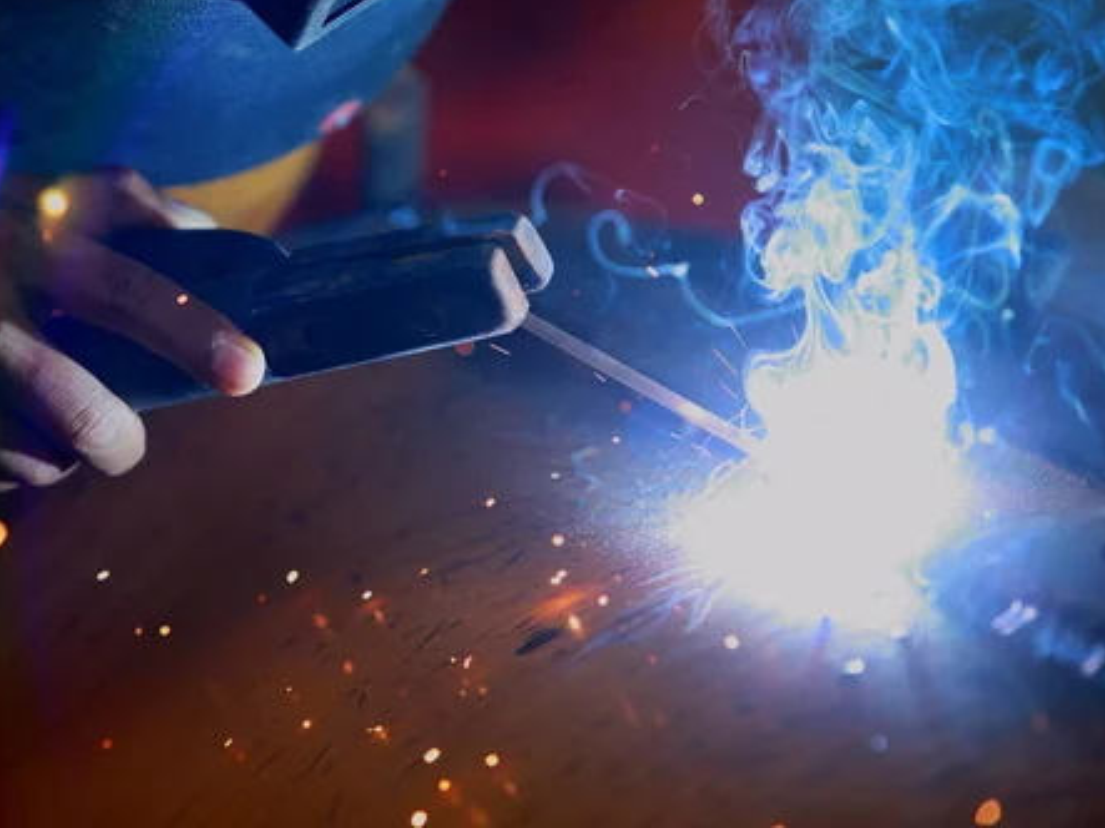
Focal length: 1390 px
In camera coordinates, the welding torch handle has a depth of 44.9cm.
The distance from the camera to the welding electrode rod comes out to 50.2cm.
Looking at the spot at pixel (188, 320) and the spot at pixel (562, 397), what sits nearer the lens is the spot at pixel (188, 320).
